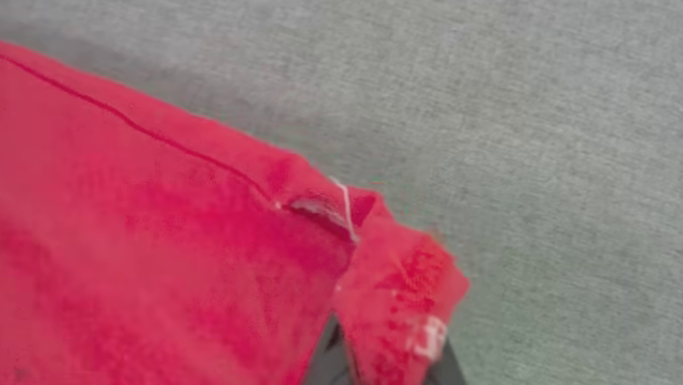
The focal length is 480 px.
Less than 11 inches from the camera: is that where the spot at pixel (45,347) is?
yes
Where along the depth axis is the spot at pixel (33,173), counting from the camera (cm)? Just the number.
16.1
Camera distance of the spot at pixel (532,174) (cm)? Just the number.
16.0
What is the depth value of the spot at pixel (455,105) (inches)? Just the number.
6.5
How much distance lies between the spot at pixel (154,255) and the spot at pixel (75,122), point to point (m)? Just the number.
0.053
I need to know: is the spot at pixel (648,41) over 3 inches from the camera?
yes
